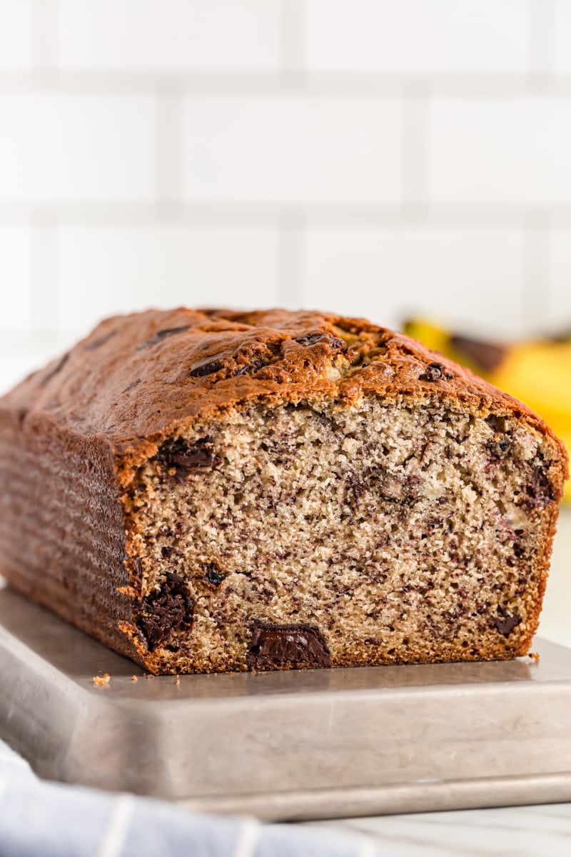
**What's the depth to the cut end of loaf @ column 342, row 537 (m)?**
About 0.404 meters

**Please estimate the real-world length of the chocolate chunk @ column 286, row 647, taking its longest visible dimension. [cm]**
About 1.9 centimeters

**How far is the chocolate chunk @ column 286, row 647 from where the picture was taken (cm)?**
About 40.4 centimeters

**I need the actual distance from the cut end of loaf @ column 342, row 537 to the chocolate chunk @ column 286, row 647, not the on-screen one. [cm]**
About 3.0 centimeters

